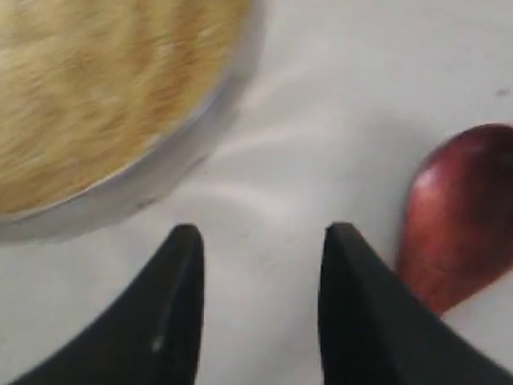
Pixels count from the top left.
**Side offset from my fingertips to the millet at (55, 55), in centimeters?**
7.5 left

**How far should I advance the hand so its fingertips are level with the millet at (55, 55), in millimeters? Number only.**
119

